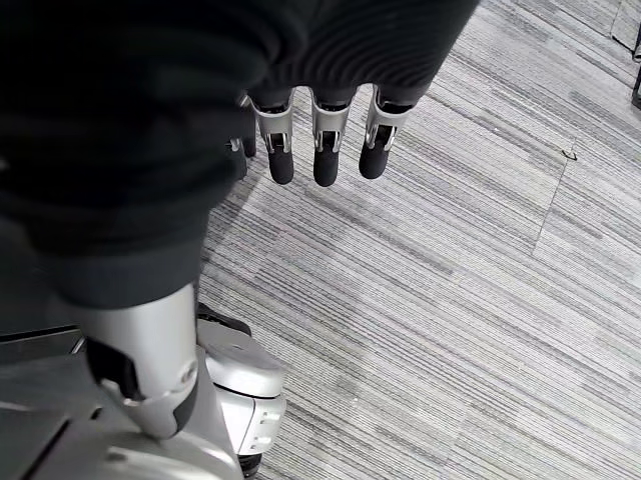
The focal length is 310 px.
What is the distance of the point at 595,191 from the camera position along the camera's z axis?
664mm

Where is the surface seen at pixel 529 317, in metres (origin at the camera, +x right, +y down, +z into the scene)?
(0.428, 0.120, 0.604)

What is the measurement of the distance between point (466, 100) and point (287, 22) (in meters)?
0.749

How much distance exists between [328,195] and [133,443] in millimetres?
552

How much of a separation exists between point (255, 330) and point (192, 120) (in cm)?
52.8

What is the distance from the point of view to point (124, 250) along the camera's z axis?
6.8cm

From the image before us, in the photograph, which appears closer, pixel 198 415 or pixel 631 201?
pixel 198 415

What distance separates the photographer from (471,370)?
0.578 metres

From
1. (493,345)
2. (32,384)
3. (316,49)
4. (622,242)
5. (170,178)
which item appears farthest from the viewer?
(622,242)

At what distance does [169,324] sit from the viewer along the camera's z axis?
0.082 metres

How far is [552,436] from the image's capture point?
57.2cm

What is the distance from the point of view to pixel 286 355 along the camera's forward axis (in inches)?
22.01

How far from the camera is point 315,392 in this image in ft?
1.813

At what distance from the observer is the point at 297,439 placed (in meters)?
0.539

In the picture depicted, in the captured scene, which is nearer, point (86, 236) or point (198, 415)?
point (86, 236)

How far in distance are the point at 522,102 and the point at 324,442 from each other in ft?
2.619

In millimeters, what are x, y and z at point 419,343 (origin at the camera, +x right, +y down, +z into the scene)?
(208, 162, 577)

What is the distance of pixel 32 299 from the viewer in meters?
0.230

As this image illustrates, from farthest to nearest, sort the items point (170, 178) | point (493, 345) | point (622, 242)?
point (622, 242) → point (493, 345) → point (170, 178)

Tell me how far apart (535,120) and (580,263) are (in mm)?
316

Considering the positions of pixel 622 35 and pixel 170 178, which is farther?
pixel 622 35

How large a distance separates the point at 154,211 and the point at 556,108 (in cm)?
90.8

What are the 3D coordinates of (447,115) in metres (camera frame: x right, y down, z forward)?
(0.298, -0.293, 0.663)
